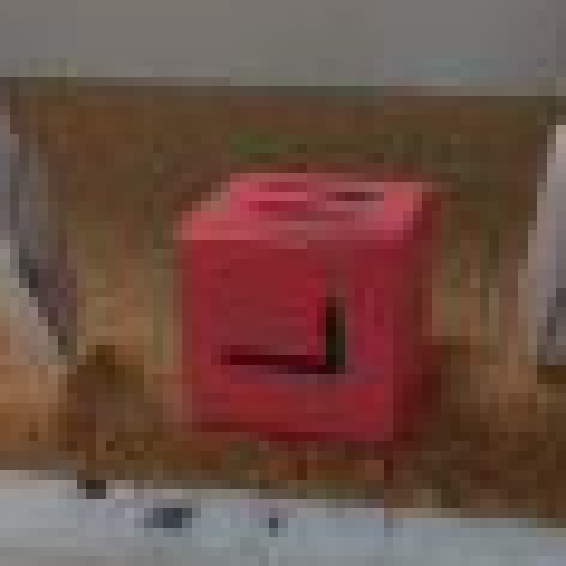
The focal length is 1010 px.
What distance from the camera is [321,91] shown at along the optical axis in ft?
1.390

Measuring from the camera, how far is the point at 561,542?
14.7cm

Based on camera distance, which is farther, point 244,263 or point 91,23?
point 91,23

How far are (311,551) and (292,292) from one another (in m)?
0.040

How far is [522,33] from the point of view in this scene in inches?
16.67

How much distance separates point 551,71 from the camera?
0.425 m

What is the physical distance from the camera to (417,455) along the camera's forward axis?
0.158 meters

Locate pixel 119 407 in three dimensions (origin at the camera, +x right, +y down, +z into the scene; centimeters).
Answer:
(-2.8, 2.1, 17.5)

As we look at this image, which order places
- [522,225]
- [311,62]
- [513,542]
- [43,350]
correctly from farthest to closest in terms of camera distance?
[311,62]
[522,225]
[43,350]
[513,542]

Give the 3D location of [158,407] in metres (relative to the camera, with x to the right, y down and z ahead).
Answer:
(-0.021, 0.021, 0.174)

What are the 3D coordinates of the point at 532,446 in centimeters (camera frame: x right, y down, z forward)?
(4.0, 2.6, 16.0)

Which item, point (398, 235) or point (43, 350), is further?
point (43, 350)

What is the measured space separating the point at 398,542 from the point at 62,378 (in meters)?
0.069

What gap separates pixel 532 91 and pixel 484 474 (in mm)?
304

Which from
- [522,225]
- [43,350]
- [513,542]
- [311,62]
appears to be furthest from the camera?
[311,62]

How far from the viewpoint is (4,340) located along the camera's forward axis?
0.654 ft

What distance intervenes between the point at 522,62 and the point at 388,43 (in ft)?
0.188

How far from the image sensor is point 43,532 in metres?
0.163

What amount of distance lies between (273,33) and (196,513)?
0.317m

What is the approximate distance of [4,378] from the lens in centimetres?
18.5

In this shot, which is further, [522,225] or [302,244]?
[522,225]

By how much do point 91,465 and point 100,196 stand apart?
139 mm

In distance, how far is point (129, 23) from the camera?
451mm
